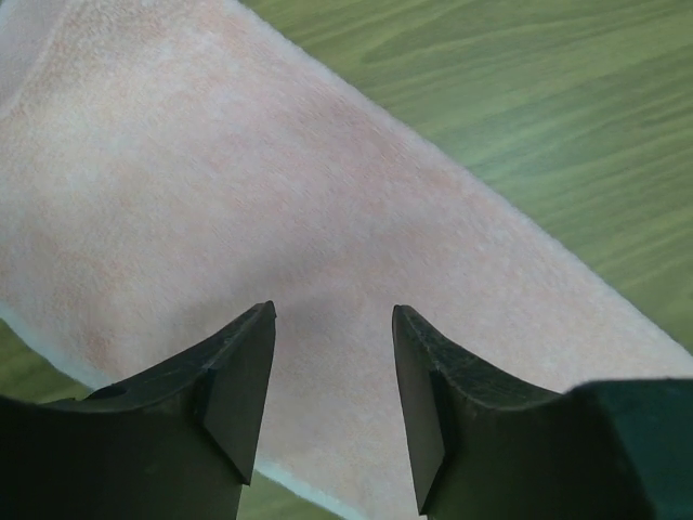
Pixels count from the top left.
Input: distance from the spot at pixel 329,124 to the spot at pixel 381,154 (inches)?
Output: 1.0 inches
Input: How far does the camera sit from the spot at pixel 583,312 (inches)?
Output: 8.3 inches
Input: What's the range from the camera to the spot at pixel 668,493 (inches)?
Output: 1.1 inches
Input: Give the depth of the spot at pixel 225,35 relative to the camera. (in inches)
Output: 6.9 inches
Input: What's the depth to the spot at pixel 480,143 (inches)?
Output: 7.7 inches
